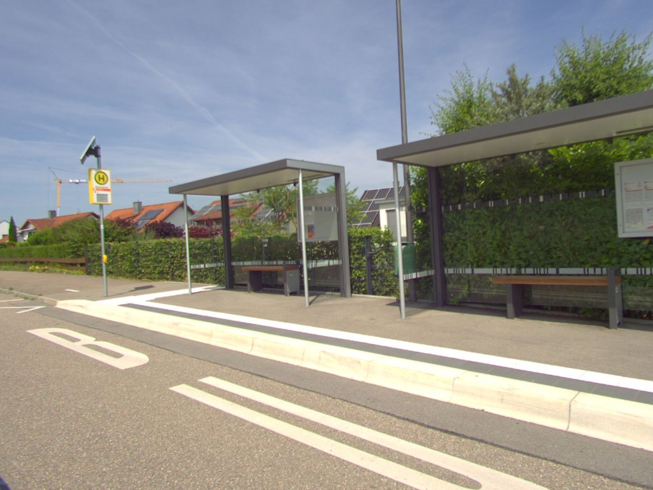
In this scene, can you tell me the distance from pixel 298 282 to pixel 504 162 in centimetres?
491

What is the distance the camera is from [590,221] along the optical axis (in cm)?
621

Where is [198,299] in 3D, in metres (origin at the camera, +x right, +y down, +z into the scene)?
(-2.89, 1.18, 10.26)

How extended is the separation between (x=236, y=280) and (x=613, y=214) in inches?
363

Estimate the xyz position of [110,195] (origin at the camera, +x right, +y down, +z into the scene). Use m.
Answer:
(-5.50, -1.21, 11.52)

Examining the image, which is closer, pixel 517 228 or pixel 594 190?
pixel 594 190

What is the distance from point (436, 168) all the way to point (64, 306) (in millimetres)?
9287

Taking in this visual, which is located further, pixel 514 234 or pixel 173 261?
pixel 173 261

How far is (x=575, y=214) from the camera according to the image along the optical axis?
6.43 metres

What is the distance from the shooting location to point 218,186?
977 centimetres

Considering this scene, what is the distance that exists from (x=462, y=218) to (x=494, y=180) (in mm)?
935

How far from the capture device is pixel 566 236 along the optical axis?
6415 millimetres

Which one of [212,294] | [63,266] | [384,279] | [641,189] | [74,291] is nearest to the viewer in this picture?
[641,189]

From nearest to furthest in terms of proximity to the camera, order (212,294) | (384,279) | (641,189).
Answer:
(641,189) < (384,279) < (212,294)

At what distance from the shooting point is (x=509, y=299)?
24.9ft

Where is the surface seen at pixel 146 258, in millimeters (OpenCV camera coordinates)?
(-6396, 466, 16151)

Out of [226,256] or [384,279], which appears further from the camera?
[226,256]

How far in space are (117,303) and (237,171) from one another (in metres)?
4.09

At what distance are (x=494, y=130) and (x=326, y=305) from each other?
428 centimetres

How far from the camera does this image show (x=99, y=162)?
1142 cm

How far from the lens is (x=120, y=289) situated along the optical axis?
1349cm

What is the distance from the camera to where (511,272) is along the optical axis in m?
6.95

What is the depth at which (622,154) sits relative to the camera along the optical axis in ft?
19.6
